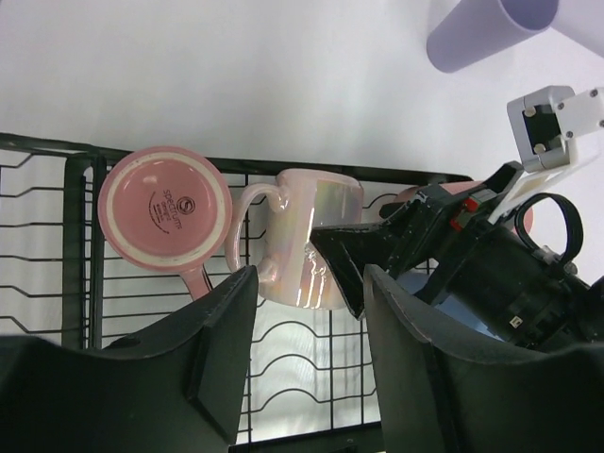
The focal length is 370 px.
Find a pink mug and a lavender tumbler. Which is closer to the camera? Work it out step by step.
Pink mug: at (164, 198), depth ≈ 24.9 cm
Lavender tumbler: at (478, 28), depth ≈ 40.2 cm
Compare the depths: 24.9 < 40.2
Answer: pink mug
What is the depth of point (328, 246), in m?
0.269
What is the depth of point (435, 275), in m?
0.227
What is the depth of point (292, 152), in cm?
42.4
